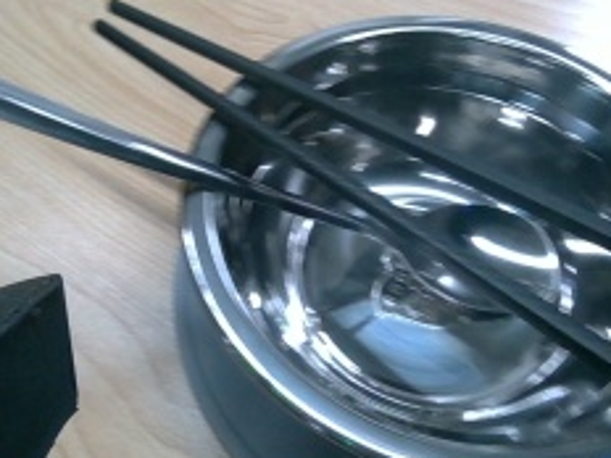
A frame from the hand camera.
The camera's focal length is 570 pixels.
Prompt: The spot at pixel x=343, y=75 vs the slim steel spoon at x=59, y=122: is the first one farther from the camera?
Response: yes

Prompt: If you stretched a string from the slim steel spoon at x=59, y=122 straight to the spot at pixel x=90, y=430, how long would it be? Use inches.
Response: approx 3.3 in

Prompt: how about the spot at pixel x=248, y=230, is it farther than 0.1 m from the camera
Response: yes

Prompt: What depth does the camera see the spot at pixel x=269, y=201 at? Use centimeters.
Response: Estimated at 14.7 cm.

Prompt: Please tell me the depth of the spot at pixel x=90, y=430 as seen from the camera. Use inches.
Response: 6.0 in or so.

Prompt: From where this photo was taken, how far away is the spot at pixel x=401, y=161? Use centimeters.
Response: Estimated at 18.8 cm.

